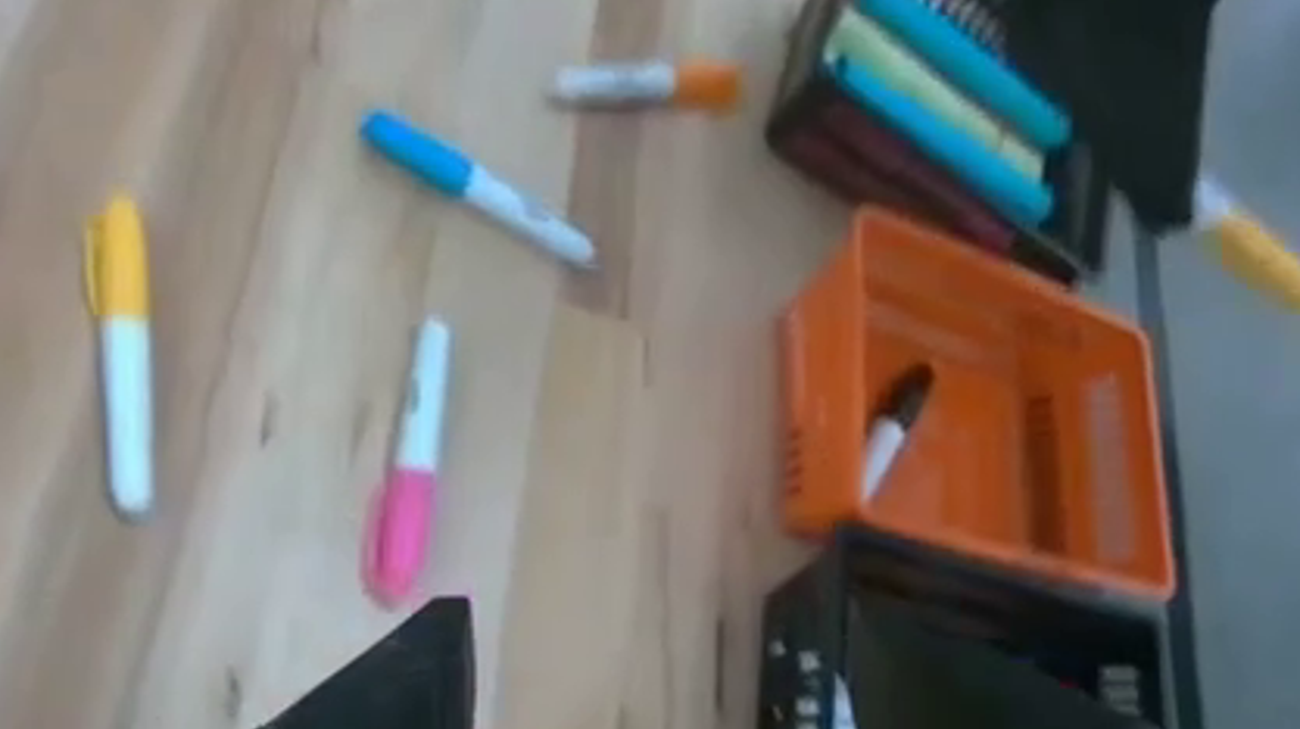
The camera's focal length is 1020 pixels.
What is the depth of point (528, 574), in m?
0.316
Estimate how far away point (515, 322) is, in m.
0.338
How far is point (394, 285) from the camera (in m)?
0.321
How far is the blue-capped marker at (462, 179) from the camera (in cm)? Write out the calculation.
Physical size ~ 8.7 cm
Opposite edges: (367, 119), (590, 261)
Apparent size = sqrt((590 - 367)**2 + (261 - 119)**2) = 264 px
Distance = focal length * physical size / apparent size = 1020 * 8.7 / 264 = 33.6 cm
